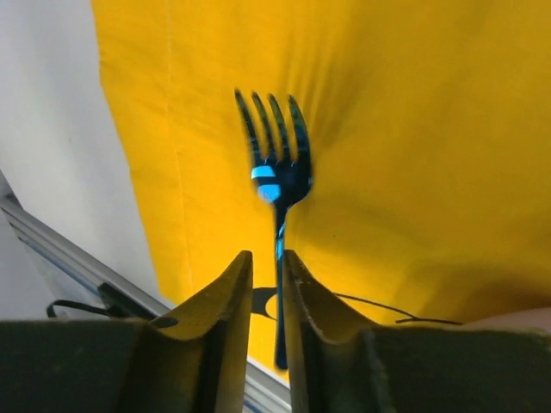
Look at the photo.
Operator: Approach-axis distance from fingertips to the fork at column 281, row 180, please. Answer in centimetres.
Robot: ~1.2 cm.
